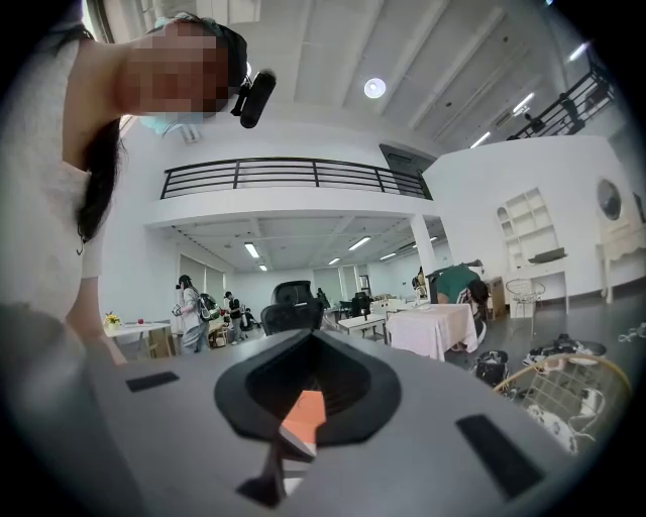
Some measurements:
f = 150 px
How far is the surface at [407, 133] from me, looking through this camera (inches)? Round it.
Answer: I'd say 147 inches.
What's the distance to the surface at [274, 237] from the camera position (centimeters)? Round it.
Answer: Maybe 352 centimeters.
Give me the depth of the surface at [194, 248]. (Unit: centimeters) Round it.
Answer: Maybe 339 centimeters.
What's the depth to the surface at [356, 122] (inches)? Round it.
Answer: Maybe 133 inches.
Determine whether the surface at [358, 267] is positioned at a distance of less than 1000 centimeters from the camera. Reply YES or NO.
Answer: YES
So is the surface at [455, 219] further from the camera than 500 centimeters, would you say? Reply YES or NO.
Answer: NO
